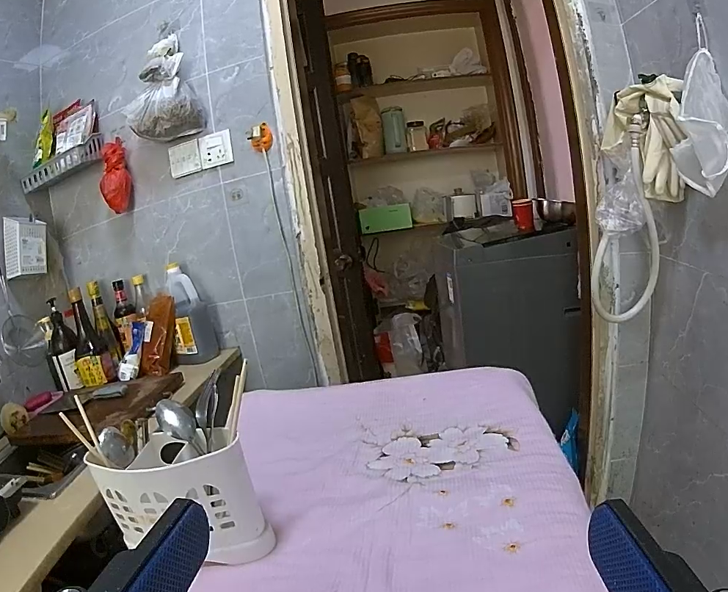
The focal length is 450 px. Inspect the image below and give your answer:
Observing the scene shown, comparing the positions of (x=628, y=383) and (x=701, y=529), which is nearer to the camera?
(x=701, y=529)

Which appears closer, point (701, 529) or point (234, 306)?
point (701, 529)

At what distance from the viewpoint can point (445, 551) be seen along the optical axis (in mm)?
356

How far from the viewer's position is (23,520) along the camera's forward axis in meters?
0.464

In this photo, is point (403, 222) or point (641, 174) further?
point (403, 222)

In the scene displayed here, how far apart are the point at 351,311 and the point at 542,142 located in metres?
1.143

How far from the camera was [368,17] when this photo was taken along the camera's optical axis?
6.591ft

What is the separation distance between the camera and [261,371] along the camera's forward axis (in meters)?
1.145

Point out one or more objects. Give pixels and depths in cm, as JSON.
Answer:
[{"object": "open doorway", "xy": [428, 136], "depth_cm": 221.8}]

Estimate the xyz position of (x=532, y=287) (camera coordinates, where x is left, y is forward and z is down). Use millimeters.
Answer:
(-538, 1386, -38)

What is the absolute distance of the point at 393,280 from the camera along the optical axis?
229.2 cm

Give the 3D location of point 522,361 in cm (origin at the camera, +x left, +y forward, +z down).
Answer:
(-53.0, 143.9, 21.1)

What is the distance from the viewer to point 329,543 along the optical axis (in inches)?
15.50

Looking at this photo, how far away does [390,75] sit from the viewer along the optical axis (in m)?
2.198

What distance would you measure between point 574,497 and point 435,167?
211.2 cm

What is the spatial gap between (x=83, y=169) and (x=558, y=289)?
1.491 m

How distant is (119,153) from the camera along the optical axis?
1.015m

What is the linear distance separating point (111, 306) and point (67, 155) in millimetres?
442
